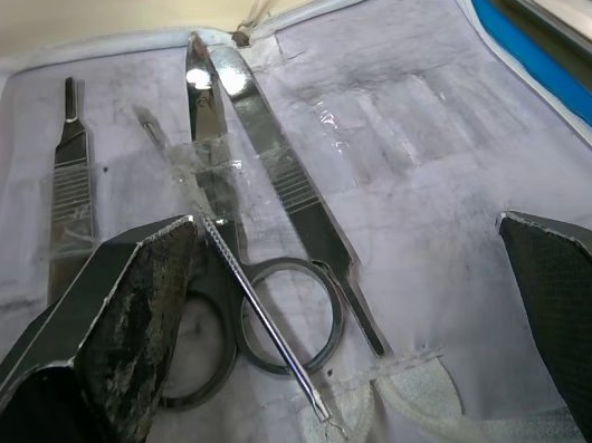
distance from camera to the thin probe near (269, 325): 9 centimetres
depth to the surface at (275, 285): 10 centimetres
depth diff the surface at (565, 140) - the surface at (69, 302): 4 centimetres
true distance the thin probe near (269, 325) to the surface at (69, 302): 4 centimetres
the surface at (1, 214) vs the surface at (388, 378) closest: the surface at (388, 378)
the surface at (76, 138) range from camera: 13 centimetres
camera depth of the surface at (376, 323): 9 centimetres
